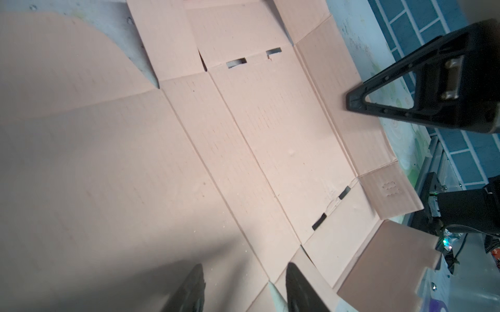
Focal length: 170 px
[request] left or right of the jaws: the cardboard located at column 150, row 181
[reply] left
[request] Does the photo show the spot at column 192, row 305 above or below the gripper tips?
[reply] below
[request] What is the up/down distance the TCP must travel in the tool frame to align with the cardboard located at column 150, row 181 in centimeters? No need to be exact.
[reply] up by 4 cm
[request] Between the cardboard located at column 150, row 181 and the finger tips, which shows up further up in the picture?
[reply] the cardboard located at column 150, row 181
